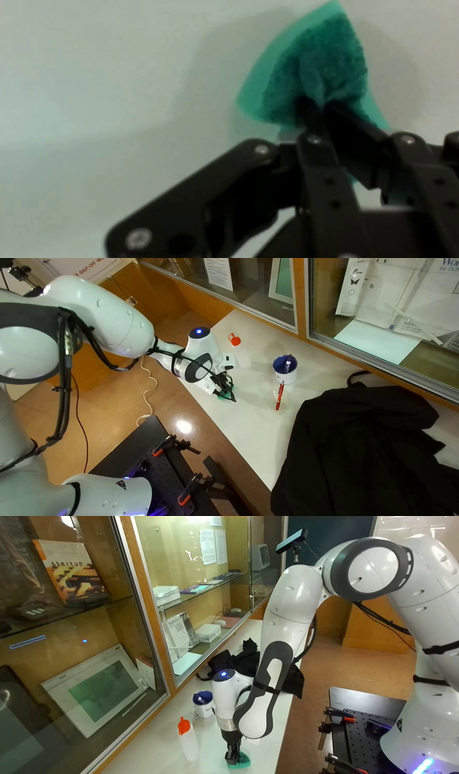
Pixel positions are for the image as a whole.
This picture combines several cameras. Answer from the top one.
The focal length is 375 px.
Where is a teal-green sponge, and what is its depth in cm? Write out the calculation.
Position in the image: (322, 60)
Endpoints: (237, 105), (366, 62)
Span in pixels = sqrt((366 - 237)^2 + (105 - 62)^2) = 136 px
Actual span: about 6.2 cm
Depth = focal length * actual span / span in pixels = 375 * 6.2 / 136 = 17.1 cm
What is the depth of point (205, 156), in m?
0.18
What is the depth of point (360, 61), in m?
0.17
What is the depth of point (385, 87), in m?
0.18
